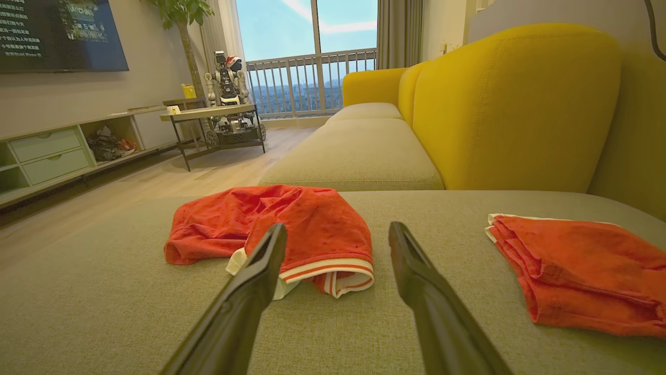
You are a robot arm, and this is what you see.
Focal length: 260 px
Would you say pixel [506, 170] or pixel [385, 295] is farther from the camera?
1. pixel [506, 170] 2. pixel [385, 295]

1

What's the z-distance of pixel [572, 94] from the camera?
1. 32.7 centimetres 2. 77.2 centimetres 3. 50.2 centimetres 4. 118.6 centimetres

3

Check: pixel [391, 136] nearer than 50 centimetres to camera?
1. No 2. Yes

1

If I drew a straight line from pixel [506, 219] to pixel [421, 23], how long would it be?
1. 89.7 centimetres 2. 176.5 centimetres 3. 347.5 centimetres

3

In three-dimensional space, how far apart are pixel [506, 194] and pixel [506, 170]?
1. 6.8 centimetres 2. 29.3 centimetres 3. 3.3 centimetres 4. 14.2 centimetres

4

Quick one: depth of pixel [421, 23]?
1. 579.5 centimetres 2. 160.8 centimetres 3. 84.7 centimetres 4. 305.3 centimetres

4

What's the distance from my viewpoint to pixel [506, 194]?
1. 96.6 centimetres 2. 193.4 centimetres 3. 48.3 centimetres 4. 24.1 centimetres

3

How far is pixel [506, 219] from me, looking through this camera?
1. 32.9 centimetres 2. 17.6 centimetres 3. 9.4 centimetres

1

